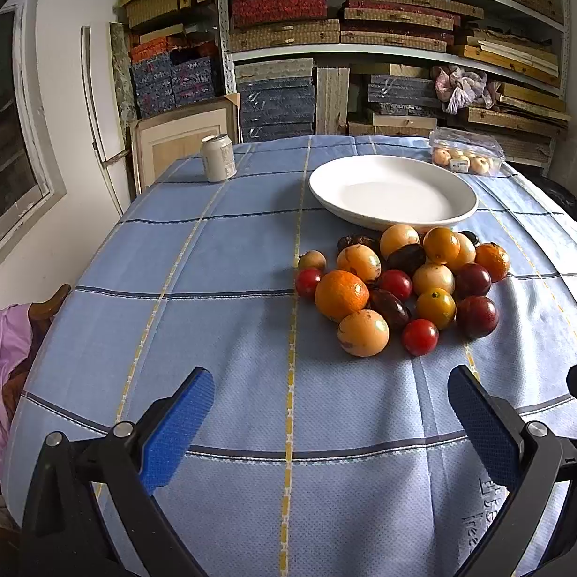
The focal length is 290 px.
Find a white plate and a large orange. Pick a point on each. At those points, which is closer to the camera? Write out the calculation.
White plate: at (376, 192), depth ≈ 44.5 cm
Large orange: at (342, 294), depth ≈ 23.7 cm
Compare the depths: 23.7 < 44.5
Closer: large orange
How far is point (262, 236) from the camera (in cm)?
36.9
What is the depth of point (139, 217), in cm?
41.1
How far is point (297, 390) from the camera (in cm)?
21.7
